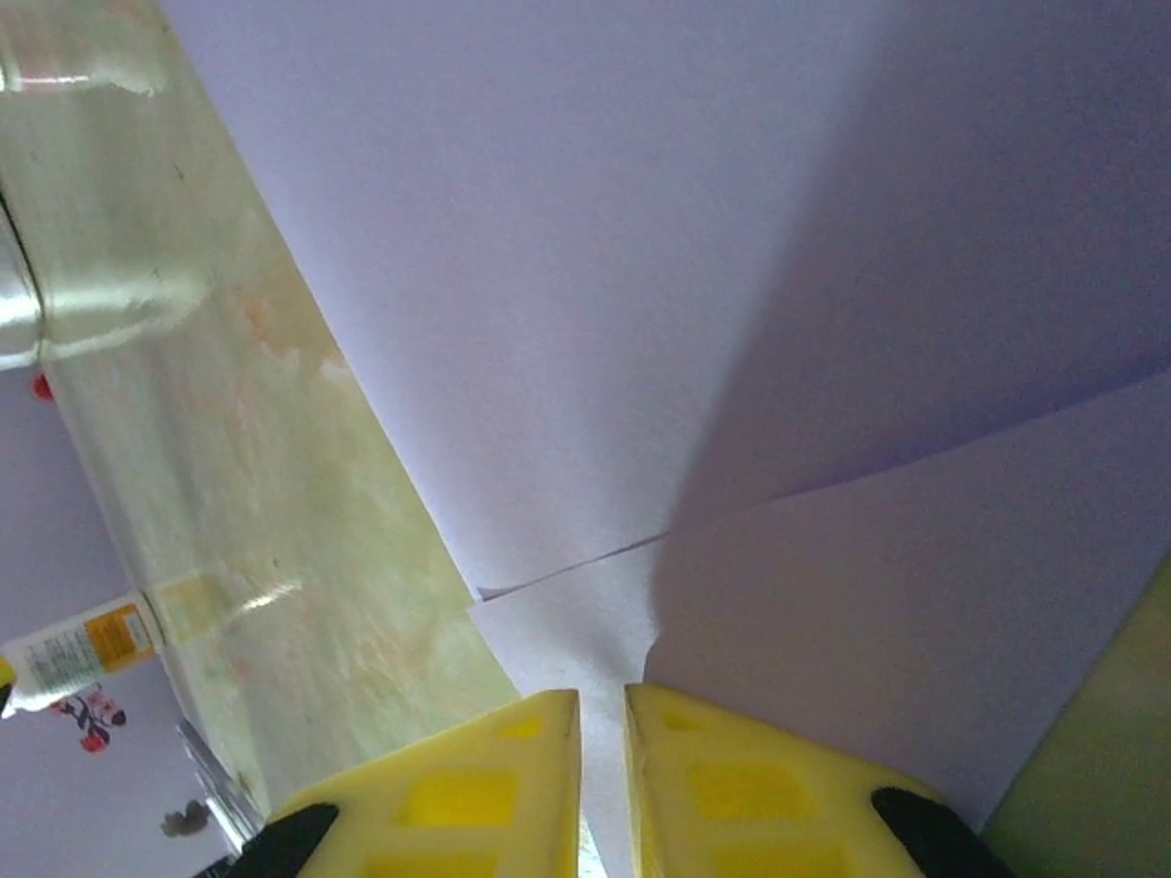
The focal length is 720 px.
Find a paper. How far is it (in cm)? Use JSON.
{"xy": [908, 617], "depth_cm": 6.0}
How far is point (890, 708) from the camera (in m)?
0.065
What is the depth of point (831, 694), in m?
0.069
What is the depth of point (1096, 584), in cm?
4.9
